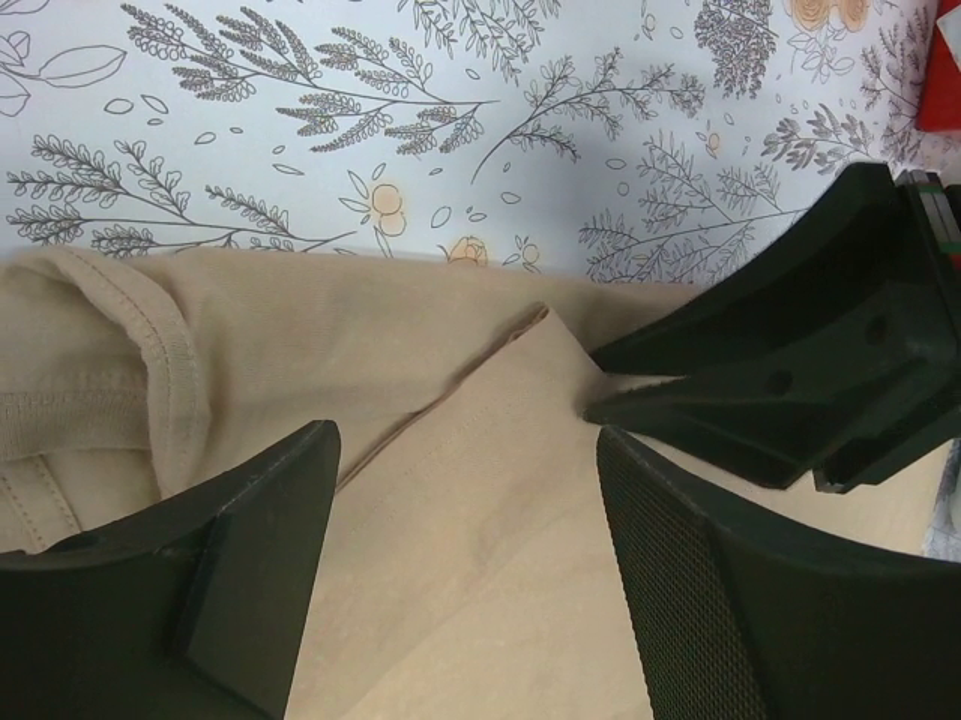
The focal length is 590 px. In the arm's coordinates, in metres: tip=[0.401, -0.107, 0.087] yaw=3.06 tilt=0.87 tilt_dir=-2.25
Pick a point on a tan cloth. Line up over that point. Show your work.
Tan cloth: pixel (469, 600)
Going straight down, the gripper lands at: (365, 389)
Offset right in the image ≈ 0.041 m
Offset up in the image ≈ -0.094 m
Image right, in the arm's axes = (cos(yaw), sin(yaw)) = (cos(3.06), sin(3.06)) = (-0.997, 0.082)
Image up, in the arm's axes = (-sin(yaw), cos(yaw)) = (-0.082, -0.997)
Move = offset right × image right + offset up × image up = 0.041 × (-0.997, 0.082) + (-0.094) × (-0.082, -0.997) = (-0.033, 0.097) m
Target = tip + move = (0.401, -0.107) + (-0.033, 0.097) = (0.368, -0.010) m
Length of the move = √((-0.033)² + 0.097²) = 0.102 m
Lined up before the move (within 0.02 m)? 0.102 ≥ 0.02, so no
